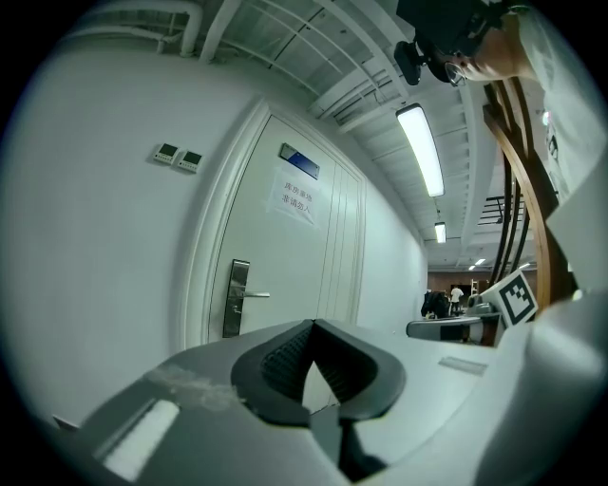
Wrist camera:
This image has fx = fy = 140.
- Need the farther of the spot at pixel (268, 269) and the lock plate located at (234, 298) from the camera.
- The spot at pixel (268, 269).
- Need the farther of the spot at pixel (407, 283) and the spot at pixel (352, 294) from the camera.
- The spot at pixel (407, 283).
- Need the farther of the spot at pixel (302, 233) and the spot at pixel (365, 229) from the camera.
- The spot at pixel (365, 229).
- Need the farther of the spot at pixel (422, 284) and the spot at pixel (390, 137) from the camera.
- The spot at pixel (422, 284).
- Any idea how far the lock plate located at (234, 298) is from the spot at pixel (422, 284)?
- Around 149.9 in.
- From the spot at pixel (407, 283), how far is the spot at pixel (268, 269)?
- Around 87.1 in.
